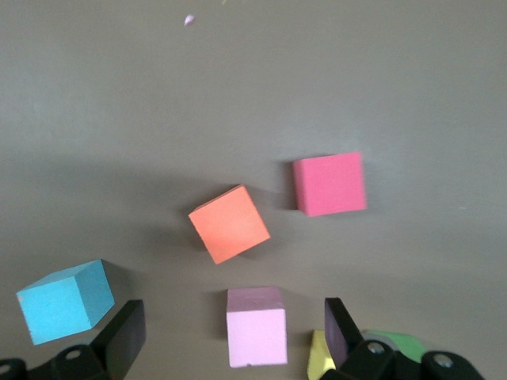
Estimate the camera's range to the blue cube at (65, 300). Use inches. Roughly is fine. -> It's about 12 in away.
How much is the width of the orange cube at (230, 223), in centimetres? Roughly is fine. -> Approximately 6 cm.
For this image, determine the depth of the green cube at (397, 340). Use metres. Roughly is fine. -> It's roughly 0.36 m from the lens.
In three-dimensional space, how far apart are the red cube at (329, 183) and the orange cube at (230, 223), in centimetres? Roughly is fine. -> Somewhere around 11 cm.
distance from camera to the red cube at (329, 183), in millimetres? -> Maybe 305 mm.
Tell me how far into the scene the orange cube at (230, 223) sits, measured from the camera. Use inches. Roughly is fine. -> Maybe 12 in.
